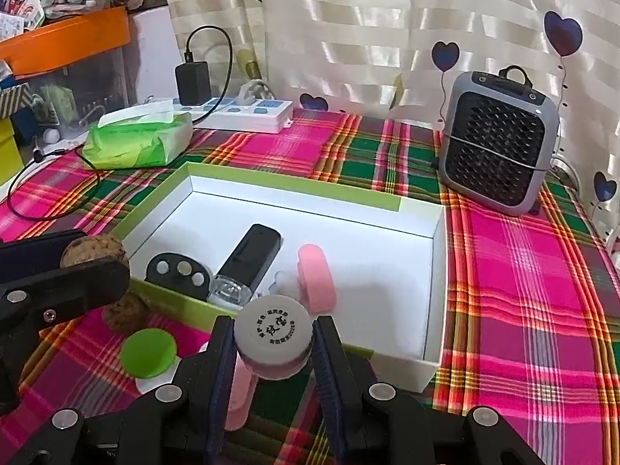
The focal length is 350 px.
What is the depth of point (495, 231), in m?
0.29
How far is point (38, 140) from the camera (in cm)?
52.4
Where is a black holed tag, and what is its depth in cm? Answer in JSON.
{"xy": [178, 269], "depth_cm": 22.7}
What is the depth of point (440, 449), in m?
0.06
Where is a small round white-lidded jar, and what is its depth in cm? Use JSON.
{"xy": [273, 332], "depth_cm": 11.1}
